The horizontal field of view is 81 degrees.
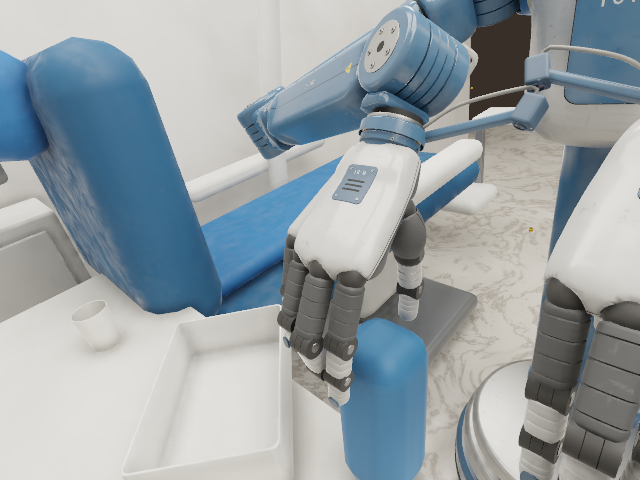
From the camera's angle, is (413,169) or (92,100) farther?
(92,100)

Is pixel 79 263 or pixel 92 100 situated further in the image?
pixel 79 263

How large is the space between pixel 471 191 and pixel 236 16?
165.5cm

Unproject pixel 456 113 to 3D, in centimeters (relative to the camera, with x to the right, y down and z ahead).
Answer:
(136.7, -126.7, 372.3)

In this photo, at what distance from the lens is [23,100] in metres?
0.701

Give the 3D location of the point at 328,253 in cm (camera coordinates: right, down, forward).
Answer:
(0.7, 1.1, 31.2)

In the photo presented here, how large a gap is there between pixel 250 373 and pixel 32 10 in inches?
59.72

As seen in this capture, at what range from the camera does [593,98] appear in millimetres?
565

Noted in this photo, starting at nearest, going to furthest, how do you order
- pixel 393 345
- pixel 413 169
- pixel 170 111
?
pixel 413 169, pixel 393 345, pixel 170 111

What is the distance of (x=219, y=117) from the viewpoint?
1909 mm

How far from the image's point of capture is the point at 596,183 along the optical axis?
22.7 centimetres

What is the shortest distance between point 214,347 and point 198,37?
1.584 meters

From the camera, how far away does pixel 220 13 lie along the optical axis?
1.789 metres

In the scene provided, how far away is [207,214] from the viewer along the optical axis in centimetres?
198.9

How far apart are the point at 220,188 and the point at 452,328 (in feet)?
4.233

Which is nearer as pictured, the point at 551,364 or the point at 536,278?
the point at 551,364

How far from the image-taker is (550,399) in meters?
0.220

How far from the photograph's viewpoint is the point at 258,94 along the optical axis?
2043 millimetres

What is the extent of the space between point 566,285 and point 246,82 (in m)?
2.036

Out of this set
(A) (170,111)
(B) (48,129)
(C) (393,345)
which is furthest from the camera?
(A) (170,111)

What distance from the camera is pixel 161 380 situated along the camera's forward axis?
589 millimetres

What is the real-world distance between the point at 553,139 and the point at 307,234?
22.26 inches

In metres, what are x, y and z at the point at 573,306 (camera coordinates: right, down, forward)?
(0.140, 0.037, 0.206)
